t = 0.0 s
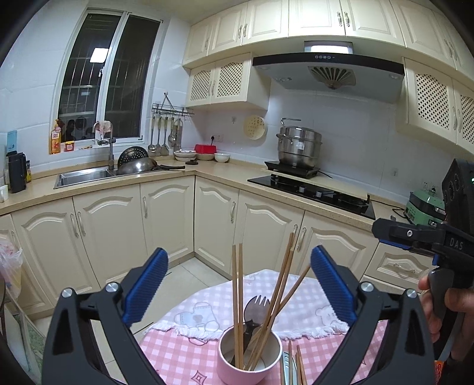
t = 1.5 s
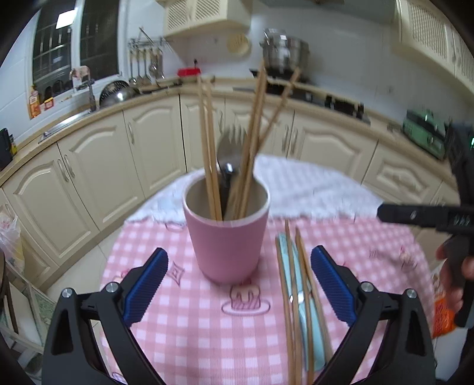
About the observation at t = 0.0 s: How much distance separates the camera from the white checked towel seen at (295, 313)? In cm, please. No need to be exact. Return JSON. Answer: {"answer_cm": 33}
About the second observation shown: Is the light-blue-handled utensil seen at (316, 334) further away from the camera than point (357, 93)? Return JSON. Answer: {"answer": false}
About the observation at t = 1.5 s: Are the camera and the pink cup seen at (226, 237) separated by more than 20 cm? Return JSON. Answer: {"answer": false}
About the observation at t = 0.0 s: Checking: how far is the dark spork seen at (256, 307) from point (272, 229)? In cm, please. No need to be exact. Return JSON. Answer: {"answer_cm": 79}
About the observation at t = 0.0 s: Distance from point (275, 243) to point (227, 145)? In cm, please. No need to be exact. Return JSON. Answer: {"answer_cm": 117}
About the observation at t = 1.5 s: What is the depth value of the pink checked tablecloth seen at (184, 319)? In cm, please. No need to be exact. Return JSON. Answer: {"answer_cm": 16}
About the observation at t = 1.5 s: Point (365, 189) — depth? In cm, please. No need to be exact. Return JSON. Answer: {"answer_cm": 36}
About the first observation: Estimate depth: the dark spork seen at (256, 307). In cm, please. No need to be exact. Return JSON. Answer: {"answer_cm": 21}
